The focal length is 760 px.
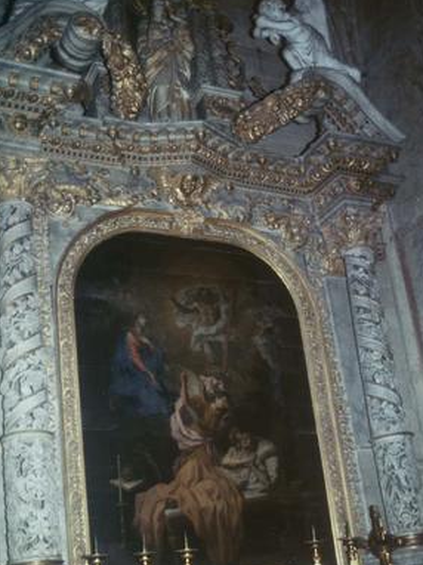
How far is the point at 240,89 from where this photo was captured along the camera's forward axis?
26.8 ft

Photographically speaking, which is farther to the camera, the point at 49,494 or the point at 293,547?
the point at 293,547

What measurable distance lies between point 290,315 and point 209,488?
208cm

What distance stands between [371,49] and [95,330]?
5.20 meters

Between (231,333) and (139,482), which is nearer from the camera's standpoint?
(139,482)

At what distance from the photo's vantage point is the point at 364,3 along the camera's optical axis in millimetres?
9488

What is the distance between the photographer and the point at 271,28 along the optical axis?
8.62 meters

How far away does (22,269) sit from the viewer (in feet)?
19.8

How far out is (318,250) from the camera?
803 centimetres

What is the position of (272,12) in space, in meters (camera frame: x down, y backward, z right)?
(-2.98, -8.56, 0.68)

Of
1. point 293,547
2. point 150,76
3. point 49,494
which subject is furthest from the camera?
point 150,76

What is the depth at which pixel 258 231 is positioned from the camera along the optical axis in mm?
7738

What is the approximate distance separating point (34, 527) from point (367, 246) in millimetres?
4471

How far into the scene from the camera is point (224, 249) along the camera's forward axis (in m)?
7.51

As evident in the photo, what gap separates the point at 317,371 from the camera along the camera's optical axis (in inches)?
288

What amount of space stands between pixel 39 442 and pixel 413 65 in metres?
5.84

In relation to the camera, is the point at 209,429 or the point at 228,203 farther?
the point at 228,203

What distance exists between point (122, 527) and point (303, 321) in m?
2.84

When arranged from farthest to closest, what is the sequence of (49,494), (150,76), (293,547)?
(150,76)
(293,547)
(49,494)

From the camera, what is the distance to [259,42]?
9.05 meters

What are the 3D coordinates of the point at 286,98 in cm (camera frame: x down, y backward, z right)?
(-188, -785, 76)

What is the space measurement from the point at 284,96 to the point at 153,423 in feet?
12.1

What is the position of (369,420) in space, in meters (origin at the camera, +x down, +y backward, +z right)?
(1.32, -7.22, 1.50)
